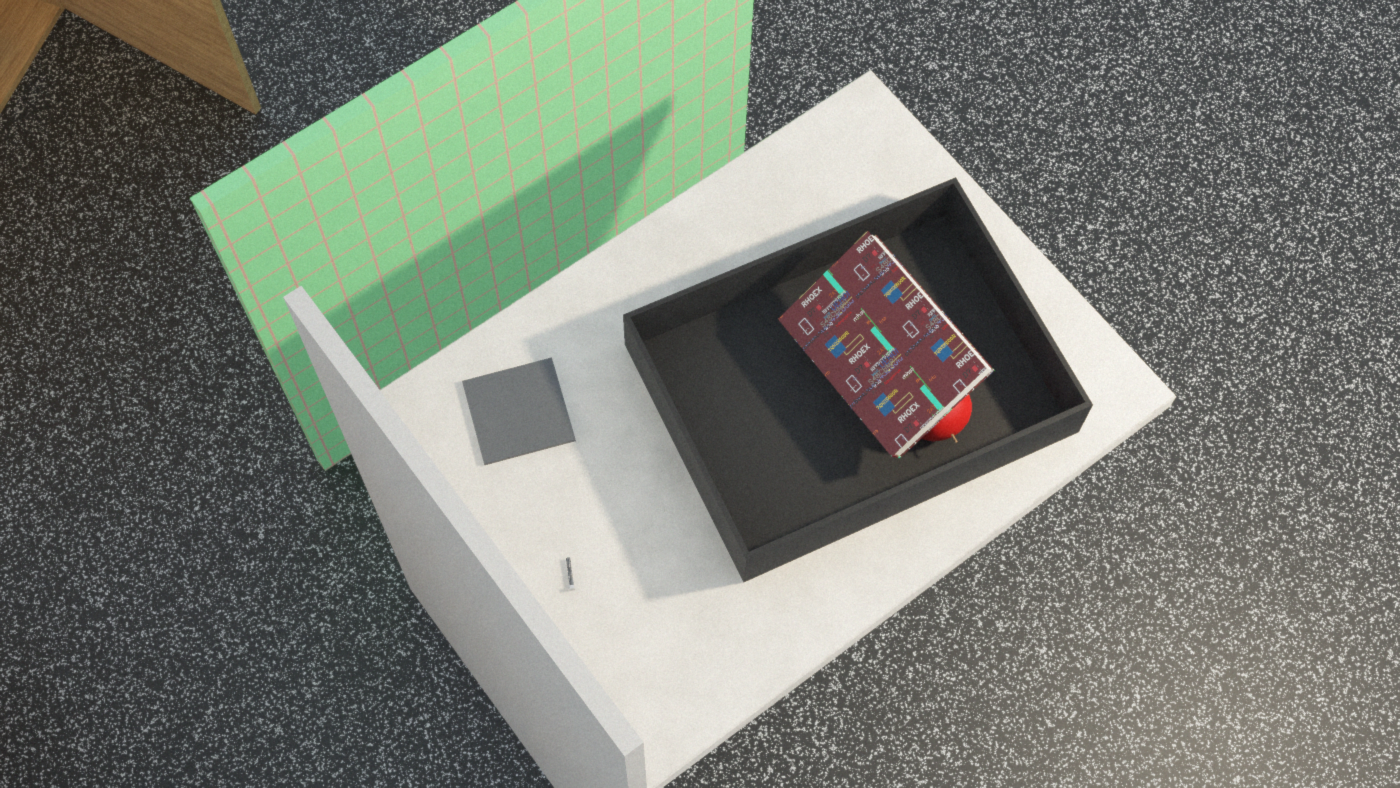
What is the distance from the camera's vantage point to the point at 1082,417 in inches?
75.88

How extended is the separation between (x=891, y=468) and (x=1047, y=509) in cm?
72.2

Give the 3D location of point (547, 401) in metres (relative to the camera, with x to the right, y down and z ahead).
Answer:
(-0.164, 0.008, 1.974)

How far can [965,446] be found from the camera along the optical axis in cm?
196.1

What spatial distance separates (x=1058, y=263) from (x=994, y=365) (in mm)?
813

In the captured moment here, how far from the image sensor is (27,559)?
2.560m

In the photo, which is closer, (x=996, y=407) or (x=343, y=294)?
(x=996, y=407)

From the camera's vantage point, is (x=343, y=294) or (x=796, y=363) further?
(x=343, y=294)

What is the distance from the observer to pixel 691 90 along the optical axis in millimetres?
2432

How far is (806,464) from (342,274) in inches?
25.51

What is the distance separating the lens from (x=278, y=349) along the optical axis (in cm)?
226.5

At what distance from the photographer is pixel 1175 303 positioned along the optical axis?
274.1cm

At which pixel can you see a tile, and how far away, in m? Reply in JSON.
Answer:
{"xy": [518, 411], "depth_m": 1.969}

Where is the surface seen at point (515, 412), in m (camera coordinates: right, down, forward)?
(-0.198, 0.020, 1.969)

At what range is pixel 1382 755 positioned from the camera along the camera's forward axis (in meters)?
2.470

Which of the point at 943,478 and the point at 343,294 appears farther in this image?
the point at 343,294

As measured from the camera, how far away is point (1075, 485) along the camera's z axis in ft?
8.601

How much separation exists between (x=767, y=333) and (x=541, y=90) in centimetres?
43.2
